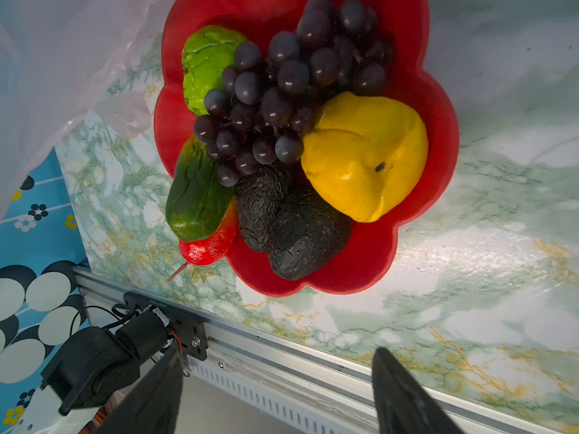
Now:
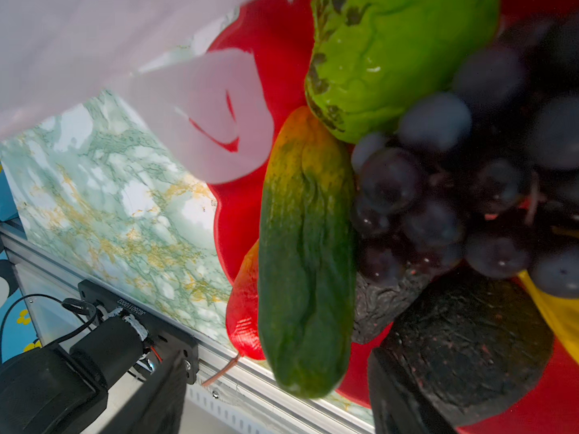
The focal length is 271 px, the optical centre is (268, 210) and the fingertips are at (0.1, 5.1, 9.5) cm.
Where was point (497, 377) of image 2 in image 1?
[302, 227]
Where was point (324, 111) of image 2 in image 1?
[192, 111]
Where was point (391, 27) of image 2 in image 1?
[200, 71]
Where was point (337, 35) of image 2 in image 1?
[187, 80]
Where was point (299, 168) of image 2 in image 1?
[192, 142]
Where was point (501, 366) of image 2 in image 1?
[306, 221]
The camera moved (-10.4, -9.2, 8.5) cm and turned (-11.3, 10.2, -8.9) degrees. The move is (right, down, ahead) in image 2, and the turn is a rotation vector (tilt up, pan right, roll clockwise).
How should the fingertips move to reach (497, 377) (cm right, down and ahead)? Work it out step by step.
Match in image 1: (302, 227)
Lens distortion: small
With the camera's turn undone = (302, 227) rotated by (11.3, -10.2, 8.9) degrees = (255, 175)
Parallax in x = 255 - 497 = -242 px
Pixels from centre = 255 - 268 = -13 px
Depth = (focal length · move right - pixels from centre · move ahead) / parallax = (271 · (-10.4) - (-13) · 8.5) / (-242) = (-2818.4 - (-110.5)) / (-242) = -2707.9 / (-242) = 11.2 cm
Right of the camera ≈ 9.4 cm
Down from the camera ≈ 6.5 cm
From the fingertips = (right, down, depth) - fingertips = (9.4, 6.5, 11.2) - (0.1, 5.1, 9.5) = (9.3, 1.4, 1.7) cm
Between the fingers? no
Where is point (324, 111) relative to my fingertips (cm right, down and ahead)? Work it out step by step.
Match in image 1: (192, 111)
Lens distortion: small
With the camera's turn undone = (192, 111) rotated by (11.3, -10.2, 8.9) degrees = (149, 18)
Parallax in x = 149 - 324 = -175 px
Pixels from centre = 149 - 268 = -119 px
Depth = (focal length · move right - pixels from centre · move ahead) / parallax = (271 · (-10.4) - (-119) · 8.5) / (-175) = (-2818.4 - (-1011.5)) / (-175) = -1806.9 / (-175) = 10.3 cm
Right of the camera ≈ 2.1 cm
Down from the camera ≈ -3.5 cm
From the fingertips = (right, down, depth) - fingertips = (2.1, -3.5, 10.3) - (0.1, 5.1, 9.5) = (2.0, -8.6, 0.8) cm
Between the fingers? no
